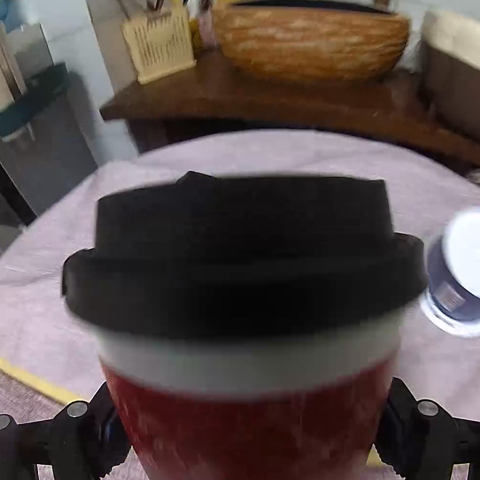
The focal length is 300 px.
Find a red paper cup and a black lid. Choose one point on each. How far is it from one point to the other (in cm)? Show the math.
Red paper cup: pixel (242, 306), depth ≈ 4.6 cm
Black lid: pixel (200, 256), depth ≈ 5.1 cm
Offset across the image ≈ 1.1 cm
Depth offset = 5.1 - 4.6 = 0.5 cm
Straight-line distance = √(offset across the image² + depth offset²) = √(1.1² + 0.5²) = 1.2 cm
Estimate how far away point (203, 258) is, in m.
0.051
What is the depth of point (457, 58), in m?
0.237
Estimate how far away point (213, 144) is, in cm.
30.8
